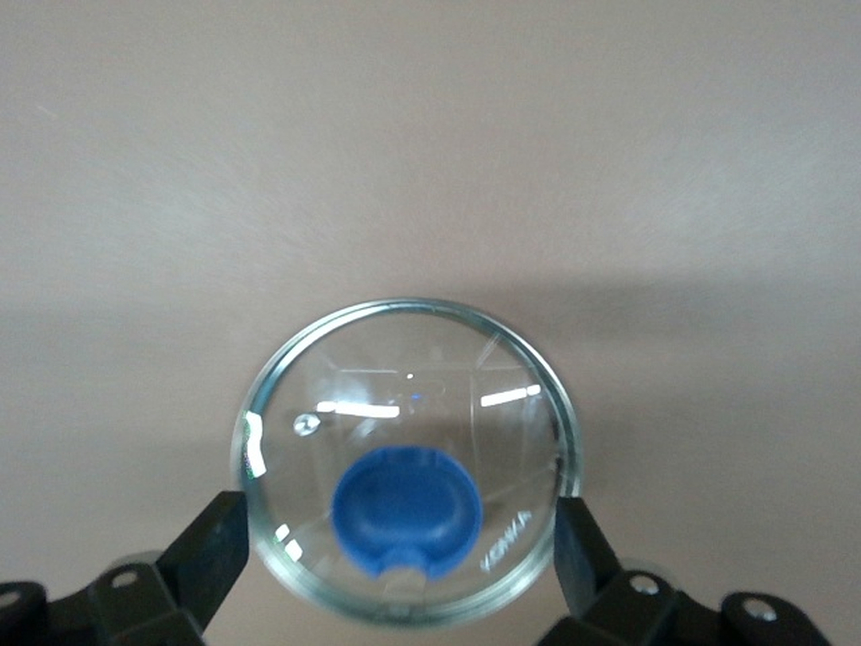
1. how far forward must the claw go to be level with the lid near x=408, y=436
Measure in cm.
Roughly 10.0cm.
